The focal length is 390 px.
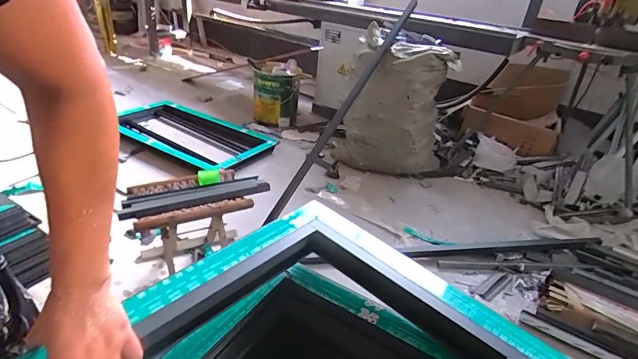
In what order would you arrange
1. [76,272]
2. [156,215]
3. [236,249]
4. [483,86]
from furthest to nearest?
1. [483,86]
2. [156,215]
3. [236,249]
4. [76,272]

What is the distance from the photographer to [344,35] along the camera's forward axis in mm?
2290

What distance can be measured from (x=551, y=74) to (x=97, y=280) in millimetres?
2586

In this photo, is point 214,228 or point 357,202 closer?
point 214,228

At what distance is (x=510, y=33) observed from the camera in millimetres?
1924

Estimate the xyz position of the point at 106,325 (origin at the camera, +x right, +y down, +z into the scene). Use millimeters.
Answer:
(-235, 161, 427)

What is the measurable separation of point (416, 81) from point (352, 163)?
0.527m

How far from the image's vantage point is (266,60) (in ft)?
7.957

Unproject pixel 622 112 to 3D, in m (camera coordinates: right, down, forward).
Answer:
(1.830, -0.402, 2.334)

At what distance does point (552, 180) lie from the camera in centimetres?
196.2

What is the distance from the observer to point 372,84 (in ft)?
5.690

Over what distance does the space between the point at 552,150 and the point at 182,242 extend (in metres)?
1.913

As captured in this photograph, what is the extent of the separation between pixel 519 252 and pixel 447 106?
128.8cm

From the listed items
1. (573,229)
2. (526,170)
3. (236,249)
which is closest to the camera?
(236,249)

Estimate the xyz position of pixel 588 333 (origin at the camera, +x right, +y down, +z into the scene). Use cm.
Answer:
(78.1, 44.6, 112.2)

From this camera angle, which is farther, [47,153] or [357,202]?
[357,202]

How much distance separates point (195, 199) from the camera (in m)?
1.140

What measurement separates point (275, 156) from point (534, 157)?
1.392m

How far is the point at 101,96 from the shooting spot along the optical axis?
0.338m

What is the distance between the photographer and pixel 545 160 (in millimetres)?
2030

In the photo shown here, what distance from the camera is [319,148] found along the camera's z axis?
83.01 inches

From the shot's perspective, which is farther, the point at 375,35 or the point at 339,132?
the point at 339,132

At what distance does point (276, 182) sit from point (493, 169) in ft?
3.712
